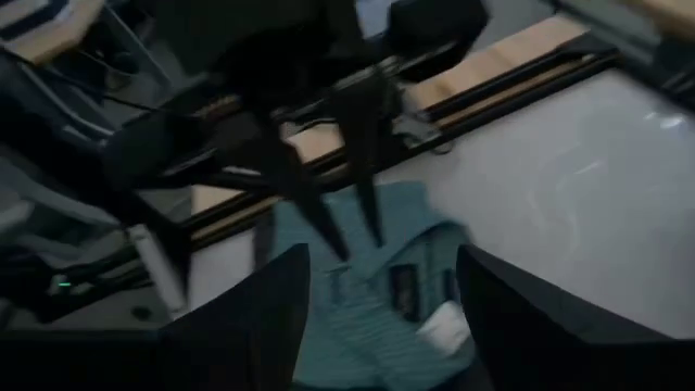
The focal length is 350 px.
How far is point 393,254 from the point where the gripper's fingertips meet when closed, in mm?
280

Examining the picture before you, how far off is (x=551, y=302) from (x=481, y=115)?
51.7 cm

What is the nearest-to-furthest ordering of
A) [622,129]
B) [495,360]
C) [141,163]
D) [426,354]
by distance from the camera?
[495,360], [141,163], [426,354], [622,129]

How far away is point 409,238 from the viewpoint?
0.386 metres

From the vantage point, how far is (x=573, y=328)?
0.194 feet

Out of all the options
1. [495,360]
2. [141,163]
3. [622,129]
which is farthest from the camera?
[622,129]

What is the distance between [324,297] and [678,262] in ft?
1.177

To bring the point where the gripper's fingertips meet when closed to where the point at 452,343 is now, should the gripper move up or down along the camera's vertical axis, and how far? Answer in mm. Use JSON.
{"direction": "down", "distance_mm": 118}

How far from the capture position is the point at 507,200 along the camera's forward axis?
0.446 meters

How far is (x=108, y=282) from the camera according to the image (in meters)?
0.578

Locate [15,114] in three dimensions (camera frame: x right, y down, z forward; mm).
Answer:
(-344, -86, 360)

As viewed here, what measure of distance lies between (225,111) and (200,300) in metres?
0.420

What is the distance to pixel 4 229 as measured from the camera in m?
1.103

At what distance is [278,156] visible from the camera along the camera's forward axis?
0.553ft

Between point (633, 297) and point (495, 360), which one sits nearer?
point (495, 360)

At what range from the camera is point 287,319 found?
0.078m

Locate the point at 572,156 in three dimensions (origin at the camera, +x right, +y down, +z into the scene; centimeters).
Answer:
(29.1, -5.3, 45.3)

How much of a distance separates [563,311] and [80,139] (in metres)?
0.500

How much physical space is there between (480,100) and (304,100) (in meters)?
0.457

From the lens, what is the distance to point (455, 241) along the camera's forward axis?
0.388 meters

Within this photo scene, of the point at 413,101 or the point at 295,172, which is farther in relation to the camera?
the point at 413,101

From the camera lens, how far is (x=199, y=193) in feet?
2.102

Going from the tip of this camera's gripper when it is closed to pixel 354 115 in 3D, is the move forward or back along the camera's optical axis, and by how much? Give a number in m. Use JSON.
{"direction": "forward", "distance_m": 0.056}

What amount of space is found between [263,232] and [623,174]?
1.587 ft

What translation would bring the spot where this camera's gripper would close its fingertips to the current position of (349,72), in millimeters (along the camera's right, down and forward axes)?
(-10, -79, 61)

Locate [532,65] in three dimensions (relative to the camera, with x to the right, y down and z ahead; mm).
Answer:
(295, -211, 561)

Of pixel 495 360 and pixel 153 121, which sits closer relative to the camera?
pixel 495 360
